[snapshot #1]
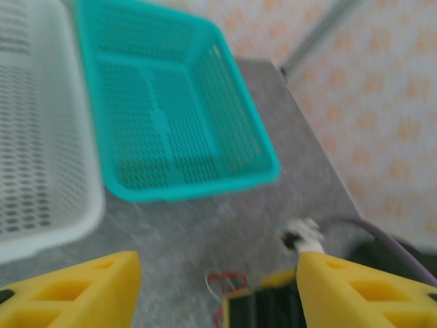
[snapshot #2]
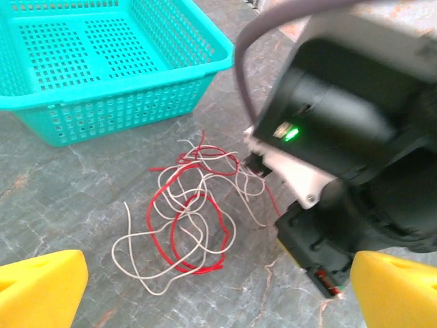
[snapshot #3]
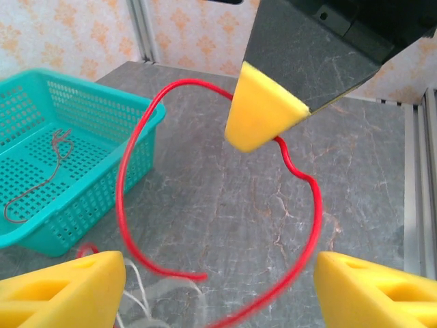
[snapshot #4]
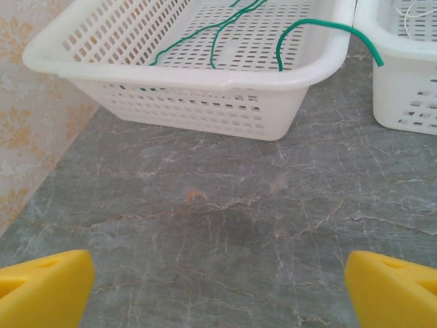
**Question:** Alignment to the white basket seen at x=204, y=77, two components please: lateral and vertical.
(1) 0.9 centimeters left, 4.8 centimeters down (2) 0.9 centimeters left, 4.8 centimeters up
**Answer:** (2)

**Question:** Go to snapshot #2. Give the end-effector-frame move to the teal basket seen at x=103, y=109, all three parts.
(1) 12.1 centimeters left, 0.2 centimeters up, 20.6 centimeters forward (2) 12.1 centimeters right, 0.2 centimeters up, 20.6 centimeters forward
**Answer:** (1)

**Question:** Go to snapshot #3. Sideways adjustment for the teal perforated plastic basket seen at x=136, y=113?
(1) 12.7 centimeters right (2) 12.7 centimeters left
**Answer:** (2)

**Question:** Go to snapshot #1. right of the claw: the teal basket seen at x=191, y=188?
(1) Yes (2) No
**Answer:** (2)

